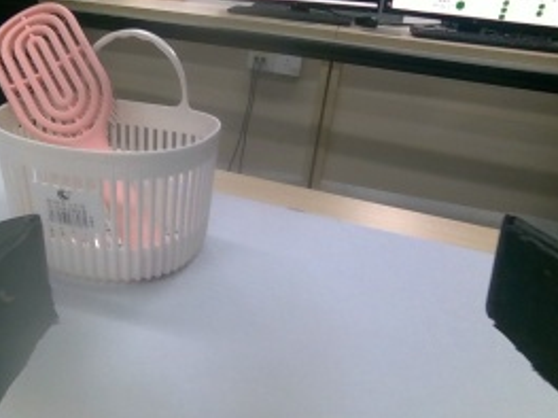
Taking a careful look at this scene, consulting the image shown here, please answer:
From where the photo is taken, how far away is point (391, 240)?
1.345 ft

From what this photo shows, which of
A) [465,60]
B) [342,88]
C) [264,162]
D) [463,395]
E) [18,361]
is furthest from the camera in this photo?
[264,162]

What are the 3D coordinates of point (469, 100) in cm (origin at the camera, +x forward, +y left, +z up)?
(136.8, -53.6, 30.8)

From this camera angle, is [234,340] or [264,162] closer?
[234,340]

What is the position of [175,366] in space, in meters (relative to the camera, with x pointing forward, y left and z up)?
(0.256, 0.059, -0.088)

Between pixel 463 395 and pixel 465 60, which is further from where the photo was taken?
pixel 465 60

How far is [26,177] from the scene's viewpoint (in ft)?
0.898

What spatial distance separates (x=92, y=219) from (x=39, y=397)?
106 mm

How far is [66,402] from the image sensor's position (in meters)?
0.224

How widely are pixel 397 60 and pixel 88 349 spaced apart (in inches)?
37.64

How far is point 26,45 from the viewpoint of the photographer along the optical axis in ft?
1.075

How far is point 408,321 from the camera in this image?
0.317 m

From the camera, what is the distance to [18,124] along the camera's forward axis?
32.6 cm

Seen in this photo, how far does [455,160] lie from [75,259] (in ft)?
4.414

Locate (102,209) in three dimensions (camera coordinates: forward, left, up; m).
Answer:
(0.276, 0.109, 0.000)

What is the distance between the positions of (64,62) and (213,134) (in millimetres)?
129

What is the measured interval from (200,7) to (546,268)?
1742 mm

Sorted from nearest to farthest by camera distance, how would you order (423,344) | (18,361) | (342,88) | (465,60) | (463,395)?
(18,361) < (463,395) < (423,344) < (465,60) < (342,88)

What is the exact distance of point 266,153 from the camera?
158.7 cm

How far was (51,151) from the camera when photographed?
0.259m

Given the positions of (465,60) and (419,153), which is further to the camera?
(419,153)

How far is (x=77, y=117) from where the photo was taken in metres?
0.324

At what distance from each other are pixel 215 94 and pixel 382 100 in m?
0.534
